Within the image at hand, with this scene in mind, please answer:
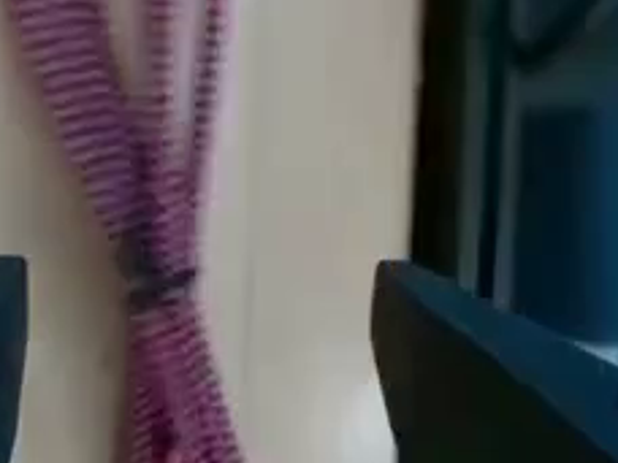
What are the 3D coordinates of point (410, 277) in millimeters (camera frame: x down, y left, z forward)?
(5, -11, 104)

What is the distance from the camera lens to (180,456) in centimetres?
14.8

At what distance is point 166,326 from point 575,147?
0.106 metres

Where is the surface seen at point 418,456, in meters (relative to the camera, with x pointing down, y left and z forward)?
(0.023, -0.011, 0.099)

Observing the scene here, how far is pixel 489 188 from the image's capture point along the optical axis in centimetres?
19.3

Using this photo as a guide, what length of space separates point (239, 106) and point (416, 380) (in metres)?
0.069

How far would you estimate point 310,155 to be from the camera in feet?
0.544

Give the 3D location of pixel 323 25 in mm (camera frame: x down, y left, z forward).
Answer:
(-38, -2, 163)

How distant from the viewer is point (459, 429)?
3.56 inches

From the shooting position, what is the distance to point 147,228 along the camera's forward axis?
14.1 cm

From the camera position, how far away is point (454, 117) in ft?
0.615

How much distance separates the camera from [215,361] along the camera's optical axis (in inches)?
6.17

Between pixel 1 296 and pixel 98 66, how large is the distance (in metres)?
0.053

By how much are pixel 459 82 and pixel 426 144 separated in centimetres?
1.4

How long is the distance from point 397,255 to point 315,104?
0.128 ft

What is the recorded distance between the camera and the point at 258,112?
0.155 meters

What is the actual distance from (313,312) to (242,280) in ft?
0.064

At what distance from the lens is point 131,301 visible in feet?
0.462
